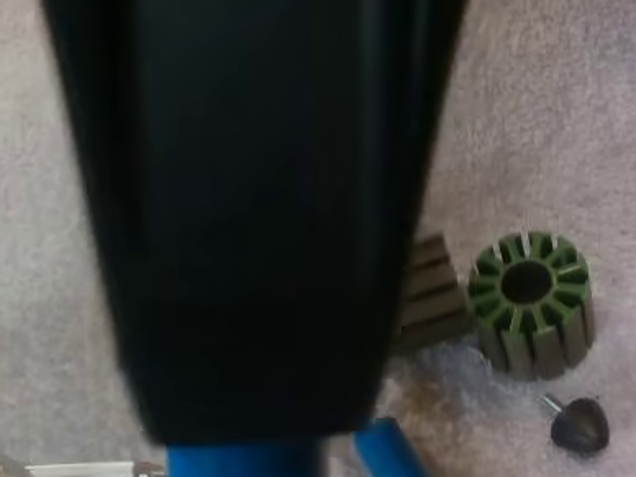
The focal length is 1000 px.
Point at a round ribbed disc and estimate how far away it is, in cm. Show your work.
Location: (528, 282)
Edge pixels: (523, 234), (539, 375)
Span in the image = √((539 - 523)² + (375 - 234)²) = 142 px
Physical span ≈ 5.1 cm
Depth = focal length × physical span / span in the image = 1000 × 5.1 / 142 = 35.9 cm
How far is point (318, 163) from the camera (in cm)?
8.9
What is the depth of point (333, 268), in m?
0.094
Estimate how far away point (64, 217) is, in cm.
49.0
